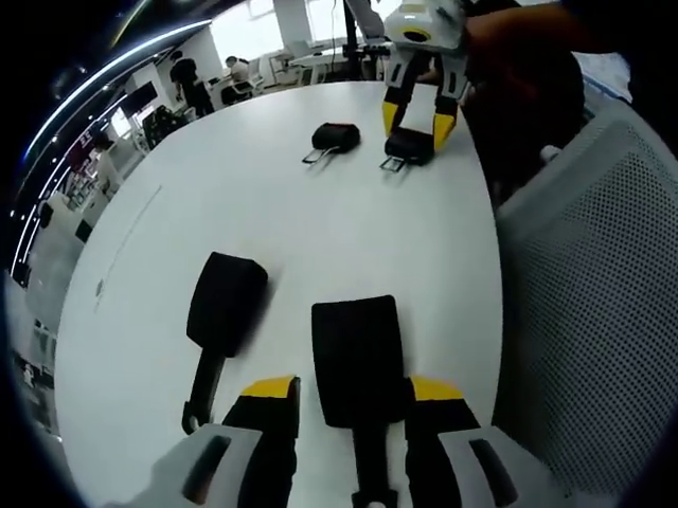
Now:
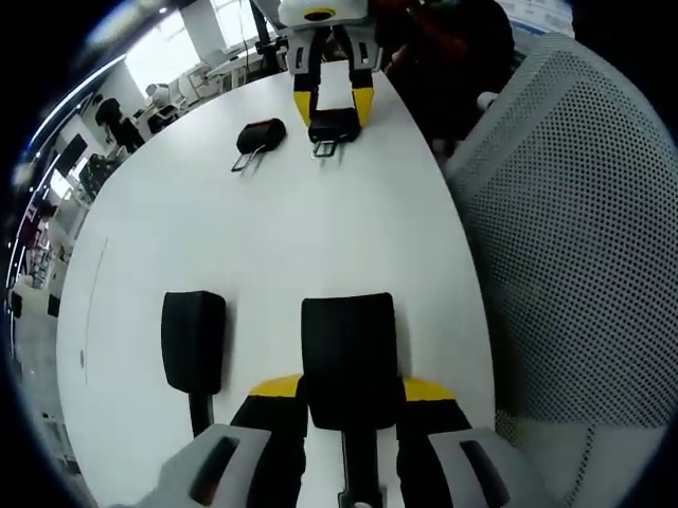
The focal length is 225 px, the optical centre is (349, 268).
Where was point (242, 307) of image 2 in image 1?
[282, 286]
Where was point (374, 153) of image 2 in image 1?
[438, 180]
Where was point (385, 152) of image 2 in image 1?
[447, 182]
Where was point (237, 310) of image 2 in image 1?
[278, 285]
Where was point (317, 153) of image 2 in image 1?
[384, 166]
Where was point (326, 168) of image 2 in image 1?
[390, 183]
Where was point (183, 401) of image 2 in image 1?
[195, 353]
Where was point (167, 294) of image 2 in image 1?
[213, 254]
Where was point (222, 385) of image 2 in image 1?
[241, 352]
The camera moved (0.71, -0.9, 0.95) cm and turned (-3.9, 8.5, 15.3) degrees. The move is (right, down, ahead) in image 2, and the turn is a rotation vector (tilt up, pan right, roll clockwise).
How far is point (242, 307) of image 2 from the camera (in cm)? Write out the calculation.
Same point in image 1: (282, 286)
Lens distortion: too large to triangulate
Estimated depth: about 15.1 cm
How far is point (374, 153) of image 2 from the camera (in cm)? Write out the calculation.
Same point in image 1: (438, 180)
Lens distortion: too large to triangulate
Estimated depth: about 19.7 cm
